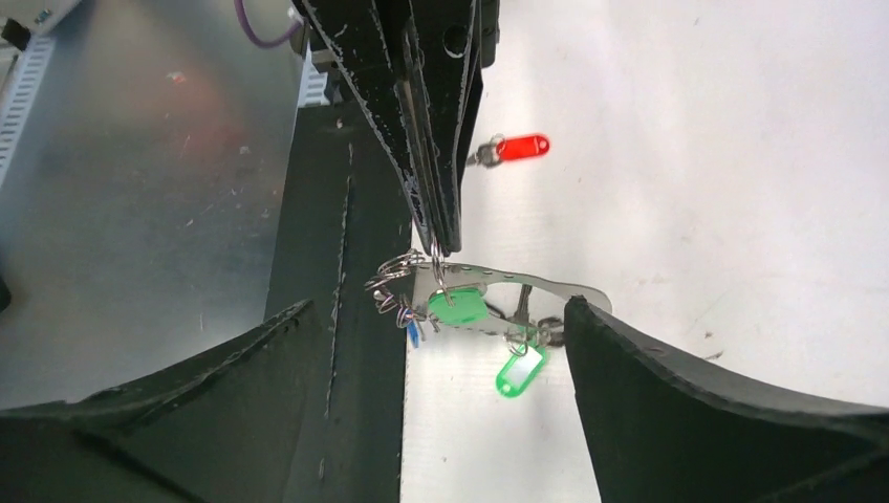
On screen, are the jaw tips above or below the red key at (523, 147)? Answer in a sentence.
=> The jaw tips appear below the red key at (523, 147) in the image.
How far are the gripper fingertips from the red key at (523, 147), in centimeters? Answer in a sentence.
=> The red key at (523, 147) is located 29.2 centimeters from the end effector's fingertips.
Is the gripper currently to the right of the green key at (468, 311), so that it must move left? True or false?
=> False.
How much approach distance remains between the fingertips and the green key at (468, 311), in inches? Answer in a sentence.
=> Moving straight along its axis, the tool tip reaches the level of the green key at (468, 311) after 0.9 inches.
